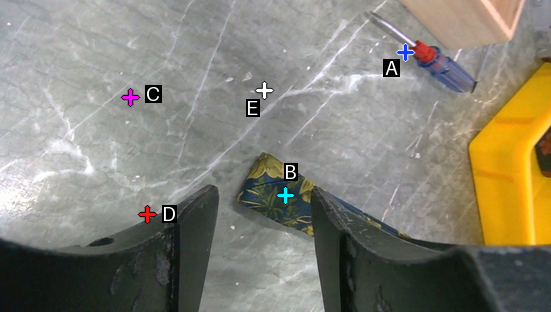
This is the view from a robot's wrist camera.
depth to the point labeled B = 7.4in
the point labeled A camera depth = 10.1in
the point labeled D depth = 6.5in
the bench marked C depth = 5.9in
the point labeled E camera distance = 7.5in
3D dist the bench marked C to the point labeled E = 3.2in
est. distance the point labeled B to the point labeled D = 3.4in
